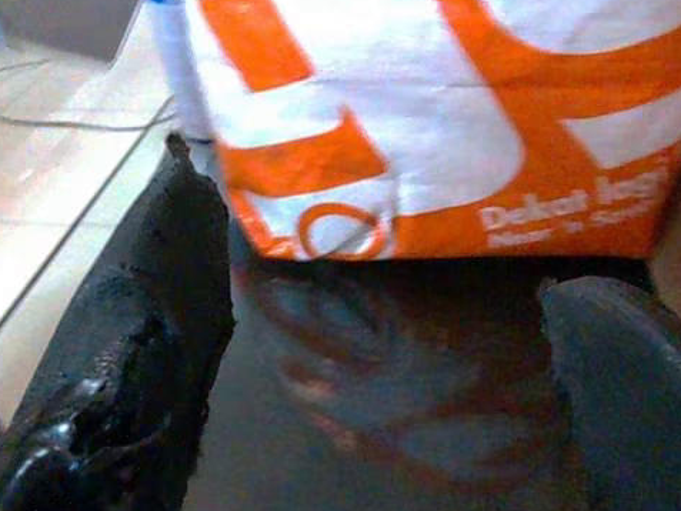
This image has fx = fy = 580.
[INFO] foreground pick, the spot at pixel (281, 277) vs the spot at pixel (543, 213): The spot at pixel (543, 213)
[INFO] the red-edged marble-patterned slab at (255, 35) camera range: Not in frame
[INFO] the bag at (460, 86) to the spot at pixel (600, 333) dist: 21.5 centimetres
